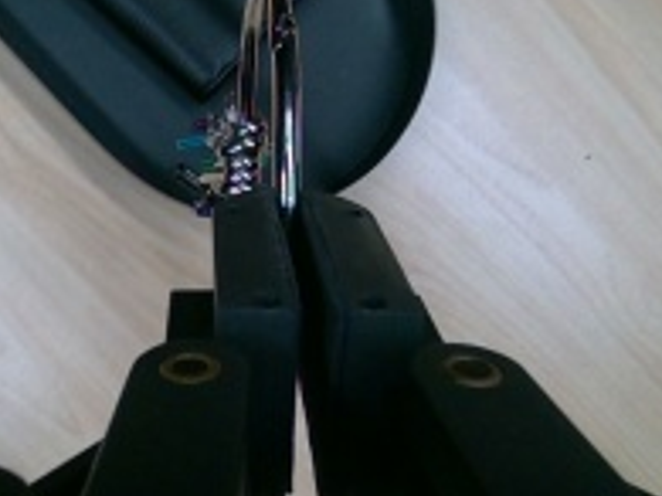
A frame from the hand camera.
Which one is closer up, point 59,280 or point 646,73? Reply in plain English.
Answer: In the depth comparison of point 59,280 and point 646,73, the closer one is point 59,280.
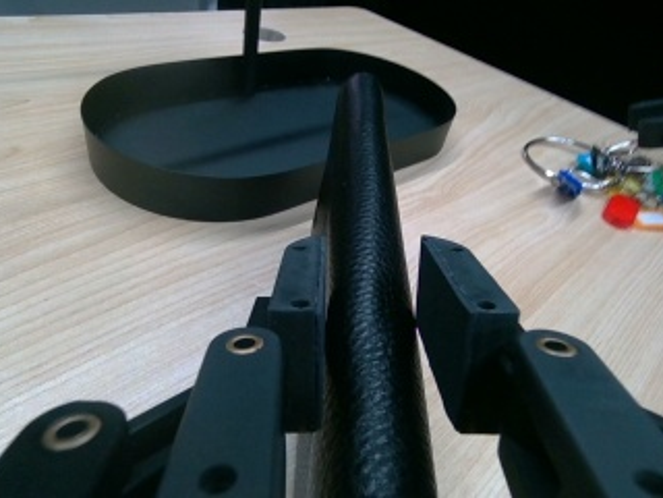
Which one is closer up, the tray wall located at 179,187 or point 392,243? Reply in plain English.
Answer: In the depth comparison of the tray wall located at 179,187 and point 392,243, the closer one is point 392,243.
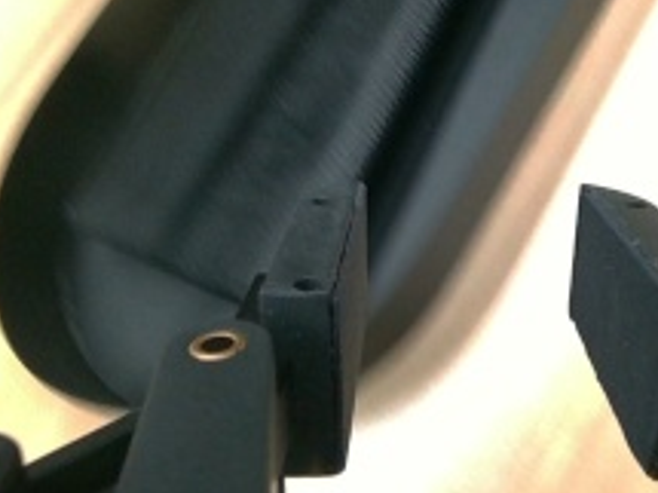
Which one is closer up, point 200,7 or the dark block located at 371,35? Reply in plain English.
Answer: In the depth comparison of point 200,7 and the dark block located at 371,35, the closer one is the dark block located at 371,35.
